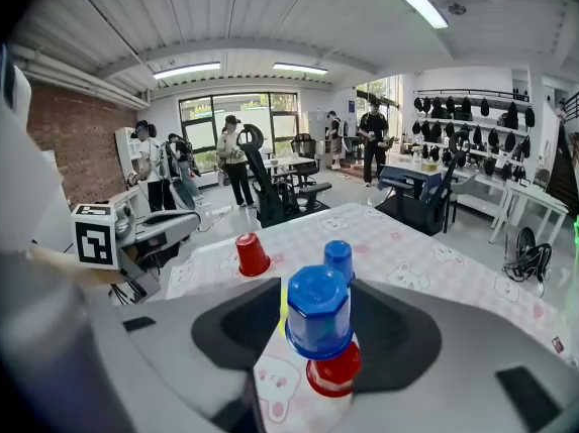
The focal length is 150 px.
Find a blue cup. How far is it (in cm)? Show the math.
Position in the image: (336, 257)
Edge pixels: (323, 261), (352, 261)
Span in the image = 352 - 323 = 29 px
Actual span ~ 4.9 cm
Distance from the camera = focal length * actual span / span in the image = 150 * 4.9 / 29 = 25.3 cm
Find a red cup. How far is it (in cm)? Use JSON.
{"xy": [254, 261], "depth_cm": 29.3}
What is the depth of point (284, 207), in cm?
118.5
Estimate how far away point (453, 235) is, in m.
1.509
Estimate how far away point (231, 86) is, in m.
3.251
